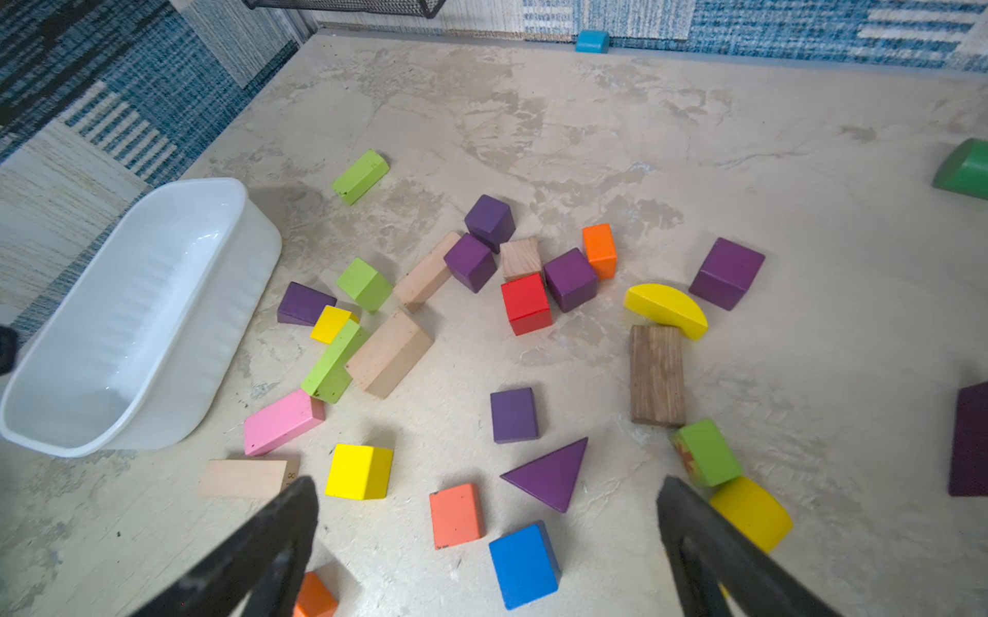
[request] Quick check: width of the purple cube at (x=512, y=416) in centimetres? Number only.
[reply] 3.0
[request] which of the purple cube at (x=512, y=416) and the purple wedge at (x=550, y=473) does the camera see from farther away
[reply] purple cube
